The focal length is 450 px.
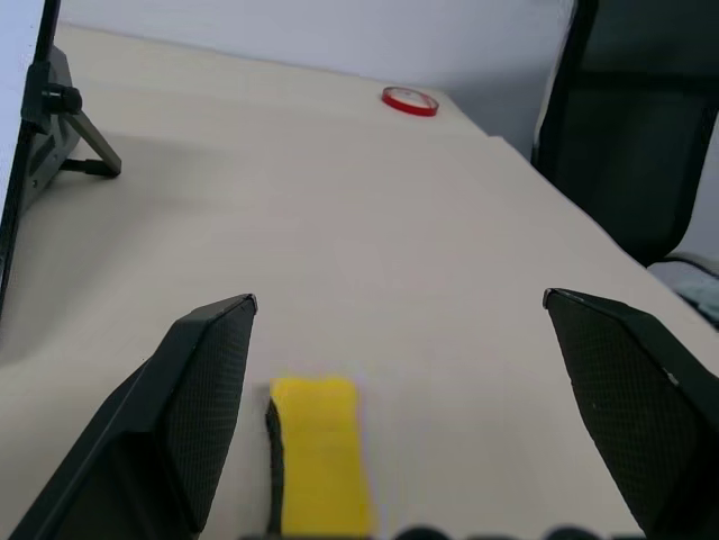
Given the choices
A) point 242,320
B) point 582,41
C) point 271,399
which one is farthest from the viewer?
point 582,41

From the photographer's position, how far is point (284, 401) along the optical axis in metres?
0.184

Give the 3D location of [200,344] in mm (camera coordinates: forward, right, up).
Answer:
(72, -25, -12)

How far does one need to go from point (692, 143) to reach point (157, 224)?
36.93 inches

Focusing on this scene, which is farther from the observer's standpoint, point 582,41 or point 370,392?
point 582,41

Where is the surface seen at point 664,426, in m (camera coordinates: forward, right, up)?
(0.066, 0.046, -0.024)

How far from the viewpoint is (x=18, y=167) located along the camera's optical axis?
0.184 meters

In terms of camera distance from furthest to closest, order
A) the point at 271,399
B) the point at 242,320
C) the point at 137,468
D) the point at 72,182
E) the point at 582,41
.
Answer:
the point at 582,41 > the point at 72,182 > the point at 271,399 > the point at 242,320 > the point at 137,468

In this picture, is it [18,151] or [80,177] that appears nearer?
[18,151]

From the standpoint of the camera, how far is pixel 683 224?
2.789ft

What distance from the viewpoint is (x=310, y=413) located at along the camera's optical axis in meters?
0.183

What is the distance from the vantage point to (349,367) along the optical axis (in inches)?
8.31

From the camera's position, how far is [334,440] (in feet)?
0.577

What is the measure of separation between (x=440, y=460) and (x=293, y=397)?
6.6 cm

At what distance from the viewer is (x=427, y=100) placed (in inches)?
25.71

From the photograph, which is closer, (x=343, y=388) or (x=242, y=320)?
(x=242, y=320)

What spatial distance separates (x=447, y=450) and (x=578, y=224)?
12.58 inches

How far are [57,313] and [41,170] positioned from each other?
0.312 feet

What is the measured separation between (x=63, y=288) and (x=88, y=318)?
0.025 m

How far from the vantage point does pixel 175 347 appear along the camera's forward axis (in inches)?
2.80

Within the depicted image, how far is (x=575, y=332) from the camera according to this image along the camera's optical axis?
0.091m

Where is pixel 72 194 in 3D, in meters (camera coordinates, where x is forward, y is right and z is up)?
(0.271, -0.174, 0.046)

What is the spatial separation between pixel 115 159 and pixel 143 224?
0.059m
